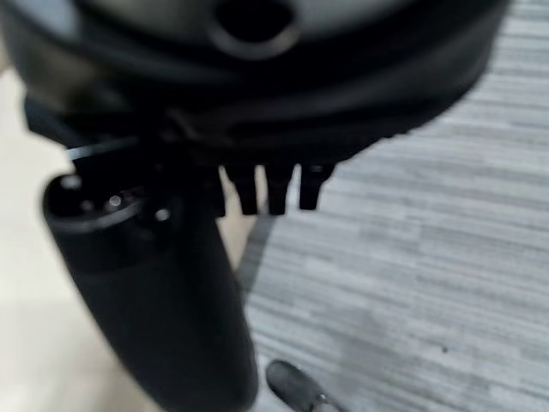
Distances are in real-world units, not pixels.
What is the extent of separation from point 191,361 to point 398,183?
32.64 inches

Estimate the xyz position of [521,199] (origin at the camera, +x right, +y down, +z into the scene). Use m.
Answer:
(0.666, -0.042, 0.693)

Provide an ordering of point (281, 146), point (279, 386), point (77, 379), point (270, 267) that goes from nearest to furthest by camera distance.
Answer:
1. point (281, 146)
2. point (77, 379)
3. point (279, 386)
4. point (270, 267)

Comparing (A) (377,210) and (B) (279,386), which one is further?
(A) (377,210)

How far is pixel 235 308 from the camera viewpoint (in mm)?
78

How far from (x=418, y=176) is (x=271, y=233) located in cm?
47.8

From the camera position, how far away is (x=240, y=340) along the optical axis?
0.264ft

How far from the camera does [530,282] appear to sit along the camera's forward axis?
60.5 cm

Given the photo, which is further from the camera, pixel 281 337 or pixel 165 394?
pixel 281 337

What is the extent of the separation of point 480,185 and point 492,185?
0.096 ft

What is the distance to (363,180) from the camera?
0.803 meters

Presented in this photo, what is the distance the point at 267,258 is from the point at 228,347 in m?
0.678

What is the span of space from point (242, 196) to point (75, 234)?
87 millimetres

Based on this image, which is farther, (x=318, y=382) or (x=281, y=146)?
(x=318, y=382)

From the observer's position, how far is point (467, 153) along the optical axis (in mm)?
789

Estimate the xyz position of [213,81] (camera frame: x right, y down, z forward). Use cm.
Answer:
(-1.1, -2.4, 4.8)

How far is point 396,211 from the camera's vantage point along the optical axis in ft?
2.439

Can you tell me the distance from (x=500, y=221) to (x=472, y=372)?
1.277 feet

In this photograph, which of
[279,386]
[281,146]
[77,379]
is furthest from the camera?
[279,386]

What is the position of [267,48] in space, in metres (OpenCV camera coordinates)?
(-0.001, -0.029, 0.046)

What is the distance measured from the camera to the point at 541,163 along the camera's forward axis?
72.1cm

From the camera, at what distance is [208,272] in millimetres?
68

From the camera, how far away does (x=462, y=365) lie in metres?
0.562
